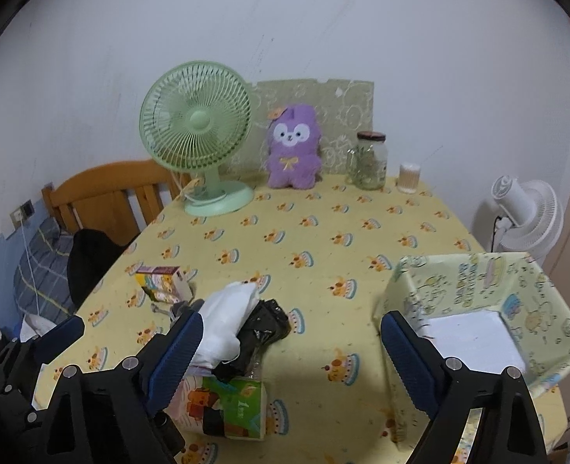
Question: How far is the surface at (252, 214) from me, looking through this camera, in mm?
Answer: 496mm.

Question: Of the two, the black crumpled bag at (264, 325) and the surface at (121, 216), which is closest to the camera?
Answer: The black crumpled bag at (264, 325).

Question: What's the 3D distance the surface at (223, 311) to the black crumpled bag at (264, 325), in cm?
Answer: 4.1cm.

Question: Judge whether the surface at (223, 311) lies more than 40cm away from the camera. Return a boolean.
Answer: False

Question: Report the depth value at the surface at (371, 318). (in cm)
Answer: 25.3cm.

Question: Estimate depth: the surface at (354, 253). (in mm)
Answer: 361mm.

